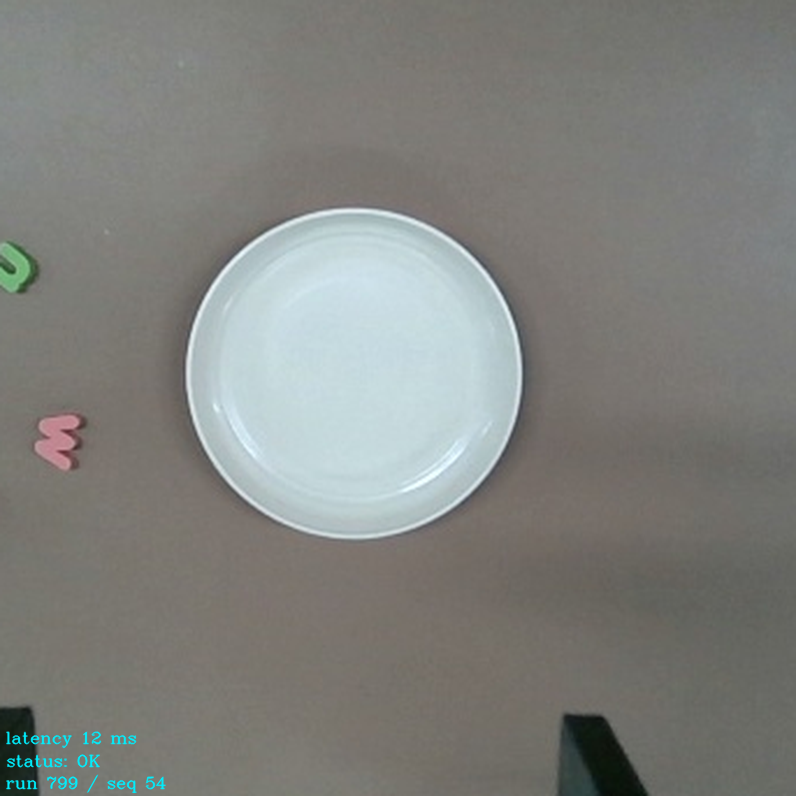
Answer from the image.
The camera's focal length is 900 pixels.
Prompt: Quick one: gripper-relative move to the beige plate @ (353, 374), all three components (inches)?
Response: Right by 0.3 in, then up by 1.4 in, then forward by 15.5 in.

